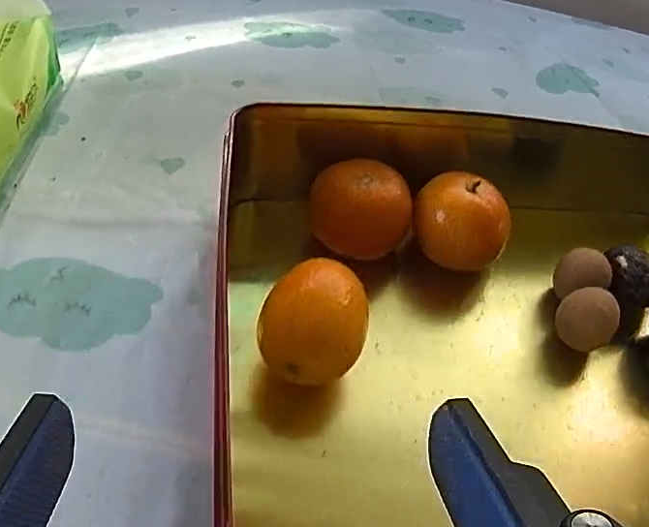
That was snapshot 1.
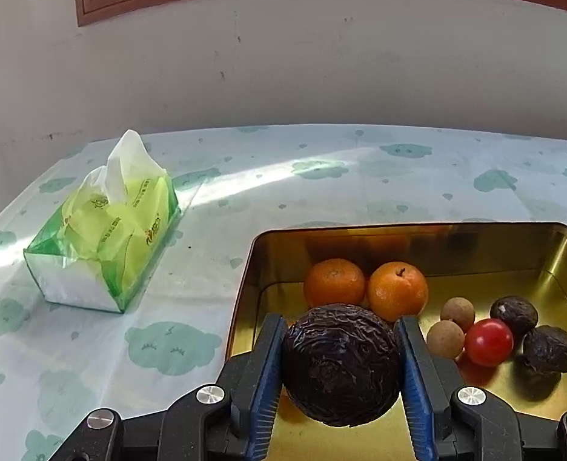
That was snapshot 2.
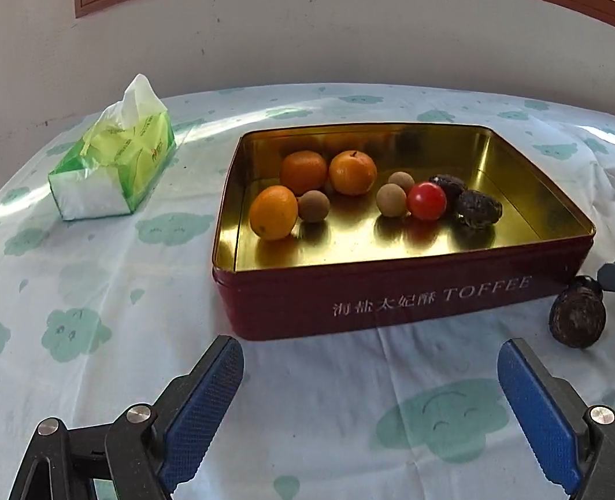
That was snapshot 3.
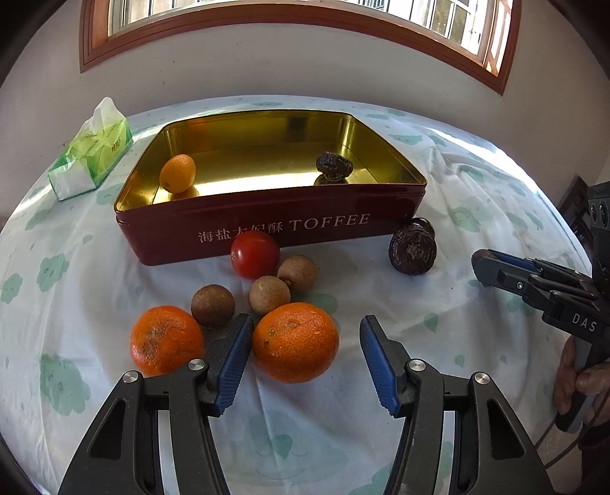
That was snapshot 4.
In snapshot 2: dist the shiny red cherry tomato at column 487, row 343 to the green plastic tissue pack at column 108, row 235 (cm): 26.9
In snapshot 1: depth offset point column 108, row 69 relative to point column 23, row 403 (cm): 16.2
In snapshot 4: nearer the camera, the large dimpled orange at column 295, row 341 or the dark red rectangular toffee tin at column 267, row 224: large dimpled orange
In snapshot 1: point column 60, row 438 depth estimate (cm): 10.2
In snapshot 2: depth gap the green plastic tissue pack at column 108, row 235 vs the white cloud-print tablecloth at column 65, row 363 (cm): 3.6
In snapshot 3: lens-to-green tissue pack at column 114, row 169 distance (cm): 27.5
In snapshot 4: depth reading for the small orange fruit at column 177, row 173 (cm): 18.0
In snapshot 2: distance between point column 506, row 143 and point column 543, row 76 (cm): 20.4
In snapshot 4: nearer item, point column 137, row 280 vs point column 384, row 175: point column 137, row 280
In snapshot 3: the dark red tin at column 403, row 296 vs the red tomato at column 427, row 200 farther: red tomato
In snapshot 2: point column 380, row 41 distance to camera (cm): 55.0
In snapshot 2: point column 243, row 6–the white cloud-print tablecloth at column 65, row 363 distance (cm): 59.4
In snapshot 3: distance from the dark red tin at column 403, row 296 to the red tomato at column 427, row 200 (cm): 10.5
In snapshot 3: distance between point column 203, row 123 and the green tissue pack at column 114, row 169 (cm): 21.3
